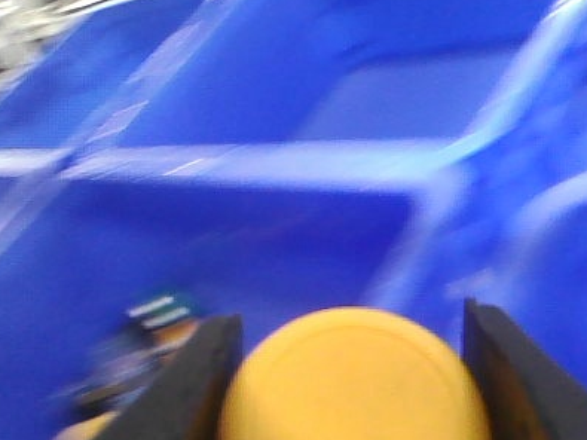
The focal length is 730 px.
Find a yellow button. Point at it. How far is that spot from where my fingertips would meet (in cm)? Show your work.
Where the fingertips would meet: pixel (353, 365), depth ≈ 11.7 cm
Yellow button: pixel (354, 436), depth ≈ 9.2 cm
Forward = object depth - fingertip depth = 9.2 - 11.7 = -2.5 cm
Right of the fingertips ≈ 0.0 cm
Down from the fingertips ≈ 0.2 cm
Total distance = √(forward² + right² + down²) = √((-2.5)² + 0.0² + 0.2²) = 2.5 cm
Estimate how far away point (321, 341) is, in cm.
10.1
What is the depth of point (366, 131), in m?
0.671
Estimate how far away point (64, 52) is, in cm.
84.3
